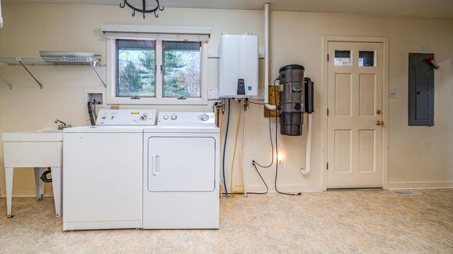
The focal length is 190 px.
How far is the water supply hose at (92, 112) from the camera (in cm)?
234.6
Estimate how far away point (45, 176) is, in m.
2.11
